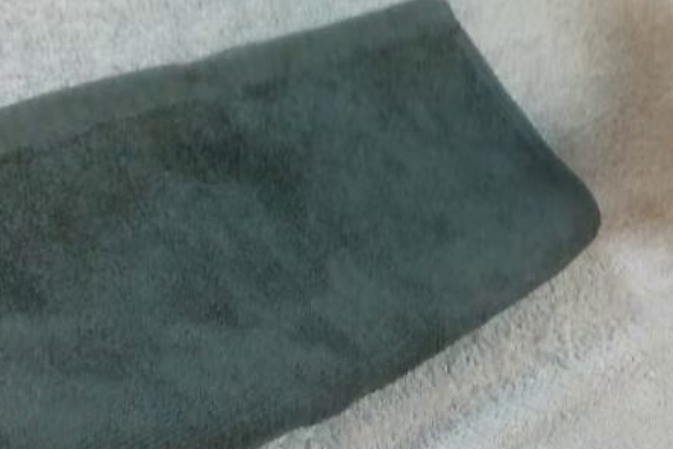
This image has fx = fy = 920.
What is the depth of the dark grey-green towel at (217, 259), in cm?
33.2
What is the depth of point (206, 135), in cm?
34.6
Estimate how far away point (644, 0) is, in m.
0.528
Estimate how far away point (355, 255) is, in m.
0.368
